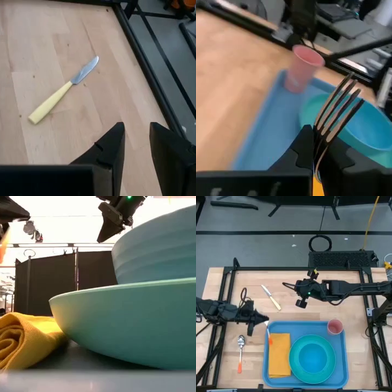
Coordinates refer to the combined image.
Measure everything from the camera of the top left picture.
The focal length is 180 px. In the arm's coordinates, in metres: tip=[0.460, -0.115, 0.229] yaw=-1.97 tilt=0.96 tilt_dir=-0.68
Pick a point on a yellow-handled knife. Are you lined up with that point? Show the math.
Yellow-handled knife: pixel (62, 93)
Spot straight below the gripper: (74, 177)
Offset right in the image ~ -0.045 m
Offset up in the image ~ 0.150 m
Image right, in the arm's axes = (cos(yaw), sin(yaw)) = (cos(-1.97), sin(-1.97)) = (-0.389, -0.921)
Image up, in the arm's axes = (-sin(yaw), cos(yaw)) = (0.921, -0.389)
Move = offset right * image right + offset up * image up = -0.045 * (-0.389, -0.921) + 0.150 * (0.921, -0.389) = (0.156, -0.017) m
Target = tip + move = (0.460, -0.115) + (0.156, -0.017) = (0.616, -0.132) m
Distance to move = sqrt(0.156**2 + (-0.017)**2) = 0.157 m
Lined up (within 0.02 m)? 0.157 >= 0.02, so no
